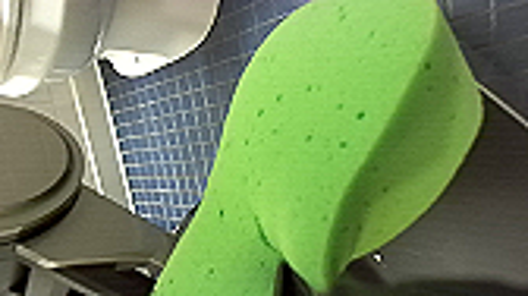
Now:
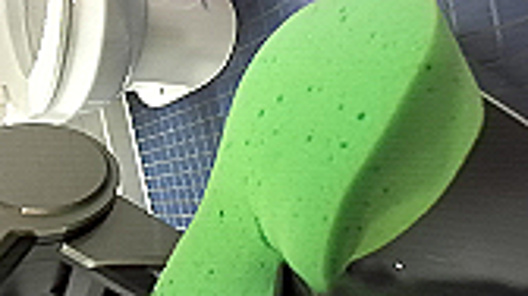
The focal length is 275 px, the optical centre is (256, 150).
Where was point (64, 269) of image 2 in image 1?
[22, 269]
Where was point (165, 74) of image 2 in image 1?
[138, 42]
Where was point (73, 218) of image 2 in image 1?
[27, 218]
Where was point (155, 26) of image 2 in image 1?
out of view
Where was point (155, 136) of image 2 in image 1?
[132, 108]
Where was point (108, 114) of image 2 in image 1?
[78, 84]
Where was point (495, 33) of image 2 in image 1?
[489, 16]
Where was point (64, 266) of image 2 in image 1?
[21, 266]
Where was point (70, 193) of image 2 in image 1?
[25, 189]
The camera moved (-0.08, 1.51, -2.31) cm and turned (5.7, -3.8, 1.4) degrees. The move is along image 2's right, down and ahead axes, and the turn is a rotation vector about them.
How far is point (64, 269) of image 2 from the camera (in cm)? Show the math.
Match in image 1: (22, 269)
Lens distortion: small
Without the rotation = (22, 269) rotated by (-5.7, 3.8, -1.4) degrees = (45, 301)
Parallax in y = 301 − 269 = 32 px
Pixels from centre = 301 − 150 = 151 px
Depth = (focal length × move down − pixels from centre × move ahead) / parallax = (275 × 1.51 − 151 × (-2.31)) / 32 = (415.25 − (-348.81)) / 32 = 764.06 / 32 = 23.9 cm
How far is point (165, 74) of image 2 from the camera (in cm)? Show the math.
Match in image 1: (138, 42)
Lens distortion: small
Without the rotation = (138, 42) rotated by (-5.7, 3.8, -1.4) degrees = (160, 77)
Parallax in x = 160 − 165 = -5 px, too small to triangulate
Depth ≈ 71.7 cm
